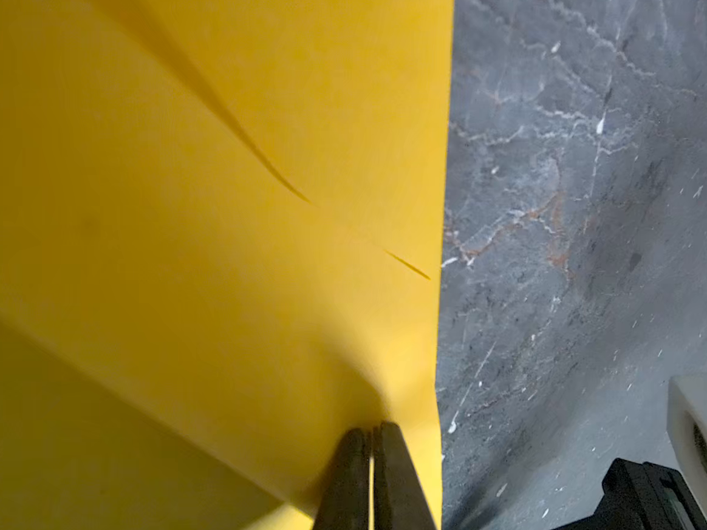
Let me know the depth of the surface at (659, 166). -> ~148 millimeters
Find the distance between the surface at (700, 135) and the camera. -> ~164 millimeters
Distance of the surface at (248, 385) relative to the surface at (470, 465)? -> ~112 millimeters
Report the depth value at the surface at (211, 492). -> ~77 millimeters
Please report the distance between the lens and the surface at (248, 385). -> ~72 millimeters
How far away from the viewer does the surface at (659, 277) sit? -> ~214 millimeters
